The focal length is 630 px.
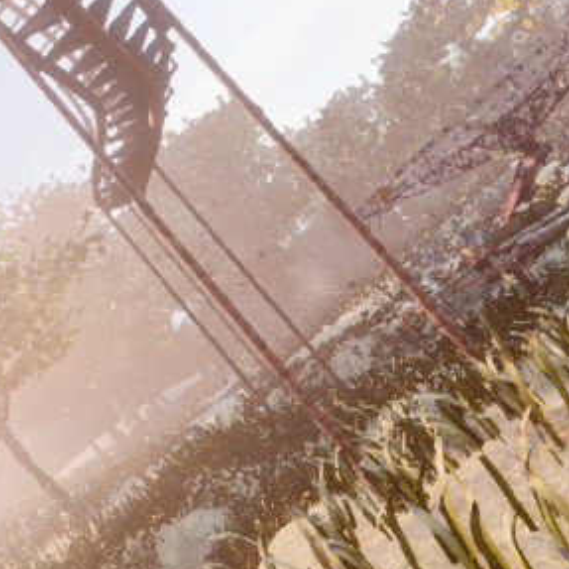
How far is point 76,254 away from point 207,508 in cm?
1766

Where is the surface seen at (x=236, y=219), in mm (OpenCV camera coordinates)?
(-6157, -7556, 74131)

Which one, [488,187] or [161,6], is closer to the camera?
[161,6]

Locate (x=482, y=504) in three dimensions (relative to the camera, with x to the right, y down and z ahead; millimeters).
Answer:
(1913, 2256, 7044)

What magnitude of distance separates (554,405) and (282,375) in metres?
3.24

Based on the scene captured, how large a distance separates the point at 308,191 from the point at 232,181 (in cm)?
1014

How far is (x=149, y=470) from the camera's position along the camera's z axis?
3620 cm

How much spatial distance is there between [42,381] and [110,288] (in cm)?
1506

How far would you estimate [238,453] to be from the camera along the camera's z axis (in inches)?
726

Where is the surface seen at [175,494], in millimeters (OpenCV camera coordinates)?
(-3057, 5707, 16880)

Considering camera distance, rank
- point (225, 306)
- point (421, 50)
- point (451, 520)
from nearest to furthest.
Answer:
point (451, 520) < point (225, 306) < point (421, 50)

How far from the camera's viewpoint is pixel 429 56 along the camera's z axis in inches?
2838

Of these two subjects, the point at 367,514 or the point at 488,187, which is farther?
the point at 488,187

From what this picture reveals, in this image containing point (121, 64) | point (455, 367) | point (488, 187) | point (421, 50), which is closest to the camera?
point (121, 64)

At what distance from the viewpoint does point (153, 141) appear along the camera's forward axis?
51.8 feet

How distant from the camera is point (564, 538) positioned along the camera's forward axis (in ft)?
18.1

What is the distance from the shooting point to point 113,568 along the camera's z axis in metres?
14.2

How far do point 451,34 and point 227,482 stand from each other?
65.2 m

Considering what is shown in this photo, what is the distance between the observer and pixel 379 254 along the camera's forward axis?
30.2ft

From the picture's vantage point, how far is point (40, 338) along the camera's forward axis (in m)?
32.4

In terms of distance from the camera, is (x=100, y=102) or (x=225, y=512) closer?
(x=100, y=102)

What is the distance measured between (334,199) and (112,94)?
6348 millimetres

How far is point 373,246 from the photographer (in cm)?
919
